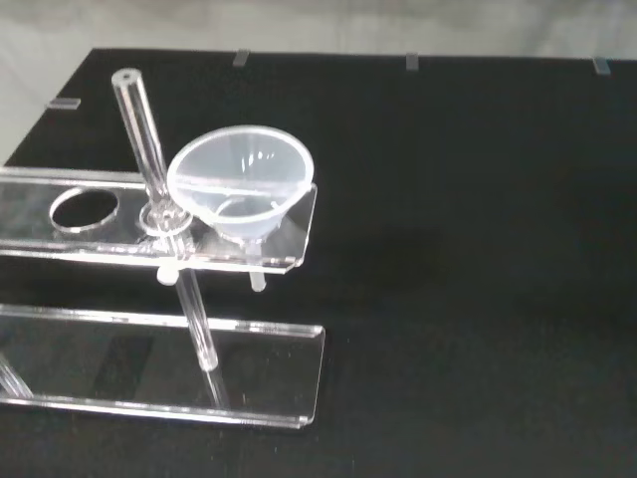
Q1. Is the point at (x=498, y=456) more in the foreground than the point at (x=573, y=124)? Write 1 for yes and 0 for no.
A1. 1

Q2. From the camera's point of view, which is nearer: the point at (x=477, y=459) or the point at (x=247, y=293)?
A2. The point at (x=477, y=459)

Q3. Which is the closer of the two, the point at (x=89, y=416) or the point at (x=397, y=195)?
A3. The point at (x=89, y=416)

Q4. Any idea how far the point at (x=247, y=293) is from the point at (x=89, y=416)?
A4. 177 mm

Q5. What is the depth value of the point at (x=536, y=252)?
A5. 630 mm

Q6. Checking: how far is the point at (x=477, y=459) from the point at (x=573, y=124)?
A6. 487 mm

